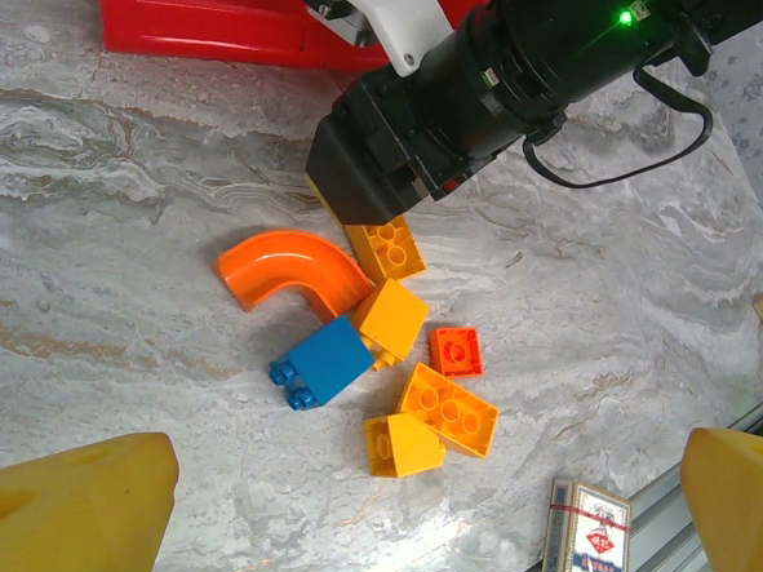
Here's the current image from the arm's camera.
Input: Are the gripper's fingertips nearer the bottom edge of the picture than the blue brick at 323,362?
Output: yes
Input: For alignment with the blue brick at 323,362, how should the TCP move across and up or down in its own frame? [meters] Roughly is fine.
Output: left: 0.05 meters / down: 0.08 meters
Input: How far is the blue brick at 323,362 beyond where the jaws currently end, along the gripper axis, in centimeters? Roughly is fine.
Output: 14 centimeters
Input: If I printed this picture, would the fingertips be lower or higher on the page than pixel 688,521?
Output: higher
